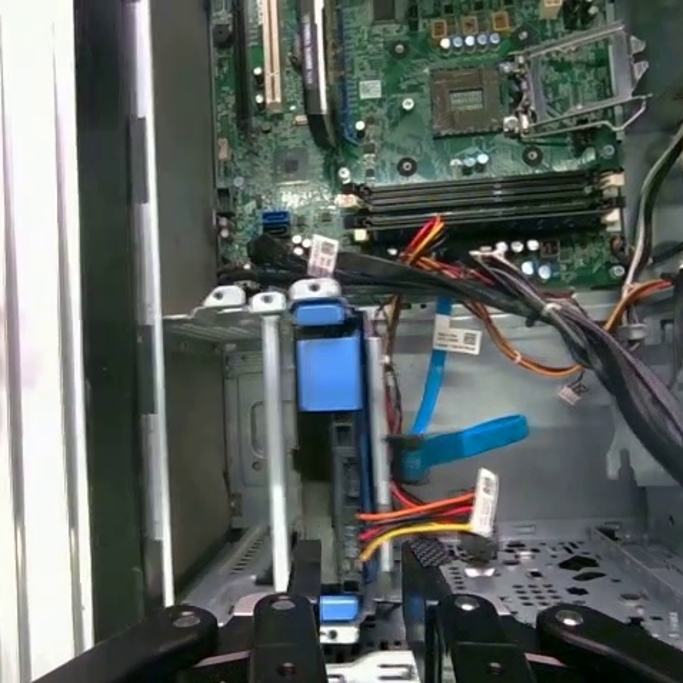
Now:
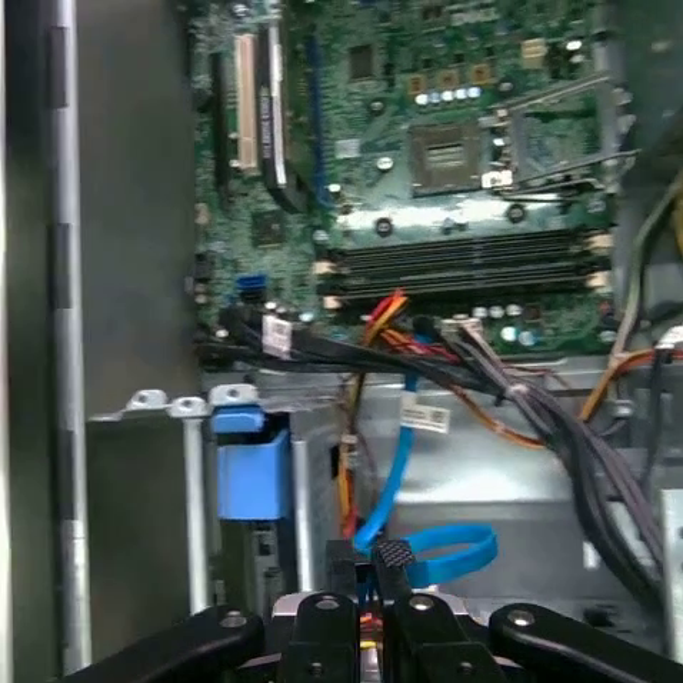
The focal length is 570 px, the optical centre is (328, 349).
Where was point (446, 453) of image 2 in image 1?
[464, 386]
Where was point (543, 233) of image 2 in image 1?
[560, 173]
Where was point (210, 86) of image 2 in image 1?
[230, 22]
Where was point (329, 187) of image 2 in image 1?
[355, 125]
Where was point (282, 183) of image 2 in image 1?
[324, 111]
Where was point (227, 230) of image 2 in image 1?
[249, 167]
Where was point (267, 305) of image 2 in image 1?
[293, 239]
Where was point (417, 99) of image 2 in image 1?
[442, 43]
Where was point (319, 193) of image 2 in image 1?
[346, 130]
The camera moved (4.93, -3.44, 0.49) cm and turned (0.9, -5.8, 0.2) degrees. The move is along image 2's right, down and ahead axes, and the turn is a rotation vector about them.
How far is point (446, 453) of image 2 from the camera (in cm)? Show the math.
Same point in image 1: (464, 386)
Lens distortion: small
Corrected for the turn = (464, 386) rotated by (-0.9, 5.8, -0.2) degrees = (527, 396)
Shift in x = 527 - 446 = 81 px
Pixels from centre = 527 - 328 = 199 px
Depth = (focal length × move right - pixels from centre × move ahead) / shift = (570 × 4.93 - 199 × 0.49) / 81 = (2810.1 - 97.51) / 81 = 2712.59 / 81 = 33.5 cm
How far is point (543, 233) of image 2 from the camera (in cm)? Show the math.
Same point in image 1: (560, 173)
Lens distortion: small
Corrected for the turn = (560, 173) rotated by (-0.9, 5.8, -0.2) degrees = (628, 174)
Shift in x = 628 - 543 = 85 px
Pixels from centre = 628 - 328 = 300 px
Depth = (focal length × move right - pixels from centre × move ahead) / shift = (570 × 4.93 - 300 × 0.49) / 85 = (2810.1 - 147) / 85 = 2663.1 / 85 = 31.3 cm
